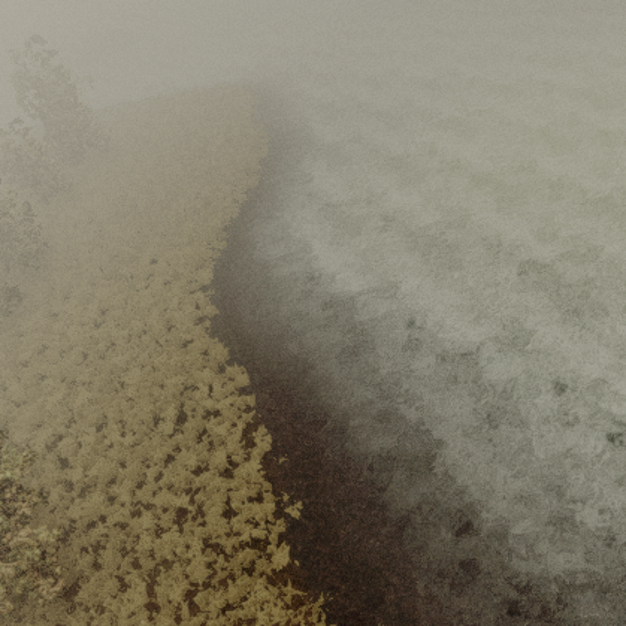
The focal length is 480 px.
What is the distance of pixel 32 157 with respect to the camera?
27.7 metres

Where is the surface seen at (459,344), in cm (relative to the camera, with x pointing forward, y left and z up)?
(1533, -474, -103)

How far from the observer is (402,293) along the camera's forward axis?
17.8 meters

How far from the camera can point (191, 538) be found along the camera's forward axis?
1188 centimetres

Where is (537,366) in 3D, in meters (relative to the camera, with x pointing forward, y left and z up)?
(14.08, -6.68, -1.62)

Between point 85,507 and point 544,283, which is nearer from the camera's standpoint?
point 85,507

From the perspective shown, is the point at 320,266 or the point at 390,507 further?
the point at 320,266

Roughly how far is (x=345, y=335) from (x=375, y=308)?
1665mm

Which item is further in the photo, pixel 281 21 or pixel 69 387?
pixel 281 21

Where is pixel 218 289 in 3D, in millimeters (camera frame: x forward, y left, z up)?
(20298, 3954, 976)

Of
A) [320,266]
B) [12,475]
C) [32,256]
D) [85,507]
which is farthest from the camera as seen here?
[32,256]

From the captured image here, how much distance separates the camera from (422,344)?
15.6m

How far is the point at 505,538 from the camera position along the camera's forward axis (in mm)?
10647

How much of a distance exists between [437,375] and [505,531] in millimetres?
4930

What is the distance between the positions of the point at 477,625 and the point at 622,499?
4496 millimetres

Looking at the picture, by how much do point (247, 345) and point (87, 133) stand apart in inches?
939

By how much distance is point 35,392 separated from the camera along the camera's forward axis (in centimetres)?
1718

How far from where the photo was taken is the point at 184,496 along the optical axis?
12.8 metres

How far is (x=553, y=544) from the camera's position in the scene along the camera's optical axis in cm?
1035

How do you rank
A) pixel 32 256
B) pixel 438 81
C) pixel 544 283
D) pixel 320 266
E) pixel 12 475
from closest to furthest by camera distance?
pixel 12 475 < pixel 544 283 < pixel 320 266 < pixel 32 256 < pixel 438 81
